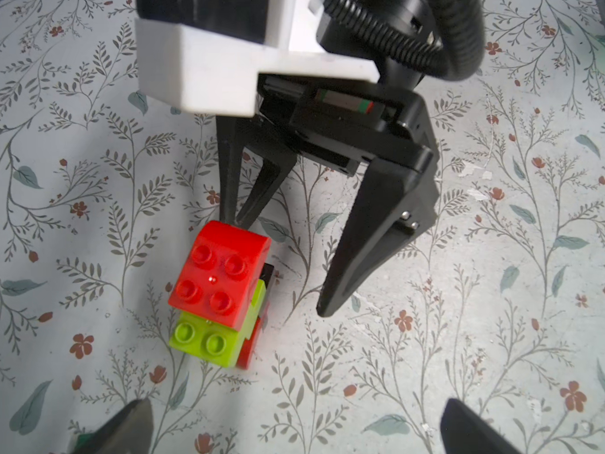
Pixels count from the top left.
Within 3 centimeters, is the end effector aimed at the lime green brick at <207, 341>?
No
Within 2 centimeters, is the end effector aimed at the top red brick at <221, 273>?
No
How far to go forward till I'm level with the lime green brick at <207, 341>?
Around 0.040 meters to go.
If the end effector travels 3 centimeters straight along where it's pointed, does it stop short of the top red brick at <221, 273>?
Yes
